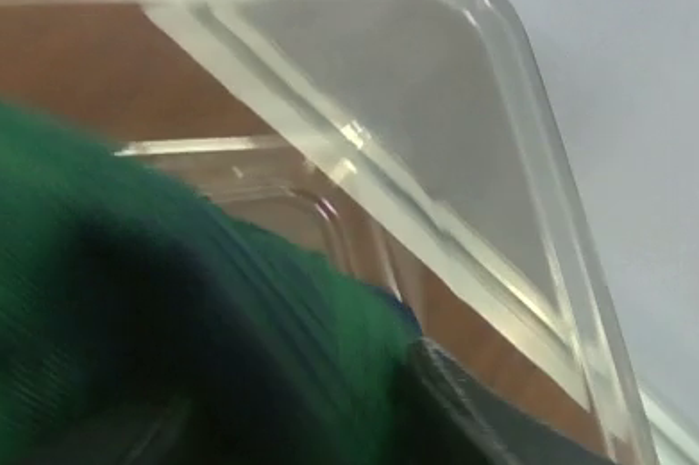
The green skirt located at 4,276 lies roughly 64 mm from the fingertips.
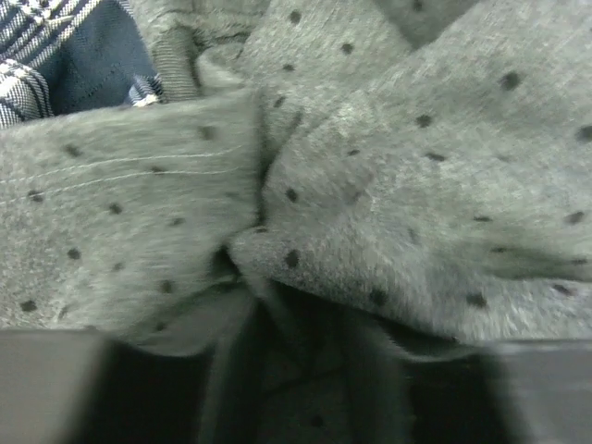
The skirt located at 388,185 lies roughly 63 mm from the fingertips.
